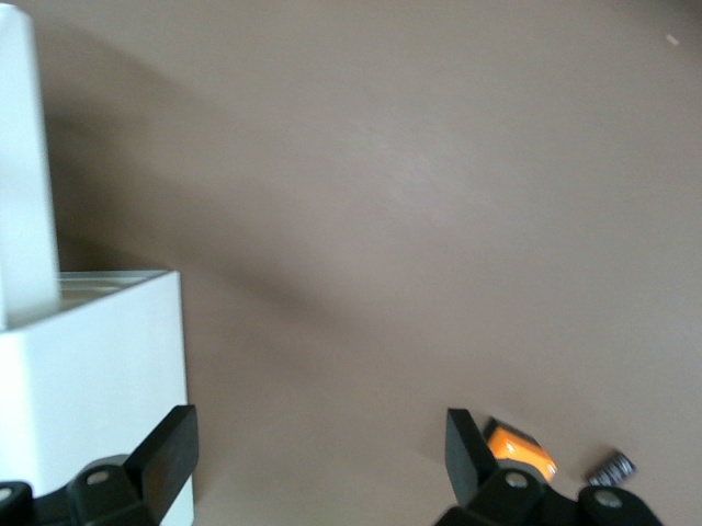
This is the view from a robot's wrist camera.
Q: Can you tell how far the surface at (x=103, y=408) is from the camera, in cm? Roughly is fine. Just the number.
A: 37
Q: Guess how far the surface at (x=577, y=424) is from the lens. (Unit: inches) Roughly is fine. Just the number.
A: 23
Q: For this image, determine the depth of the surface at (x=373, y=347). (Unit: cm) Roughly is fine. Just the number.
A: 56
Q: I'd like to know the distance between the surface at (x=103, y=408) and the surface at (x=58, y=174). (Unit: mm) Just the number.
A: 322
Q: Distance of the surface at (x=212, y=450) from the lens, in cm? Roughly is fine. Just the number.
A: 58
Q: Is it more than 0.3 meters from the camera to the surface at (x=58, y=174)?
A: Yes.
